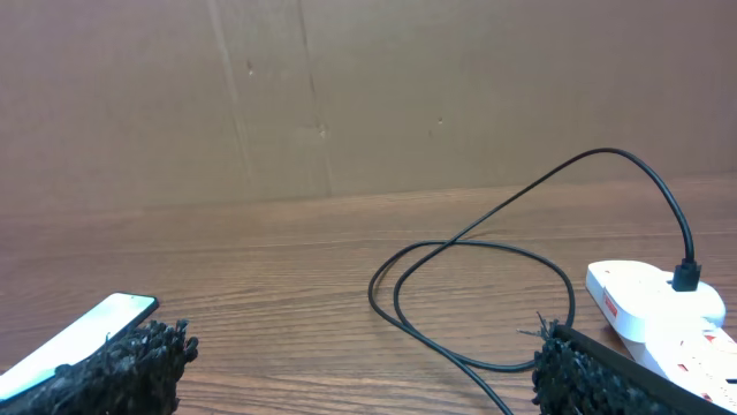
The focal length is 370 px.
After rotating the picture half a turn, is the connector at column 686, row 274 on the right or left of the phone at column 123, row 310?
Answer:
Left.
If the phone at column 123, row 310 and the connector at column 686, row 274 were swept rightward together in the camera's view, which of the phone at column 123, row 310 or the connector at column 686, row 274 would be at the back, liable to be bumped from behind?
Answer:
The phone.
